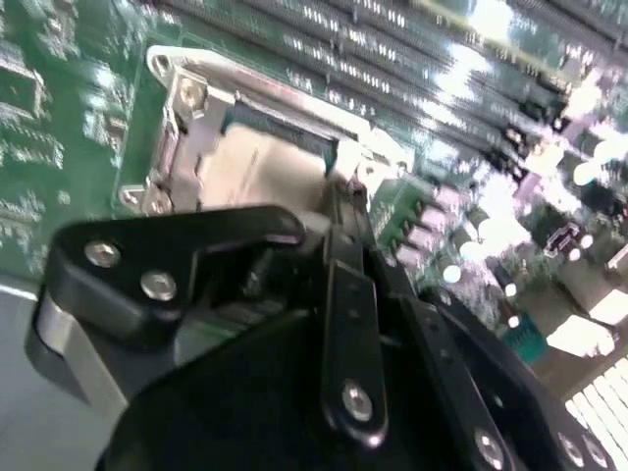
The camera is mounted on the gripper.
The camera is 135 mm above the tabletop.
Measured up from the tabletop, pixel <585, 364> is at 32 mm.
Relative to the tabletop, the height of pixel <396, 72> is 0 mm.
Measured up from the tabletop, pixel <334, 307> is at 74 mm.
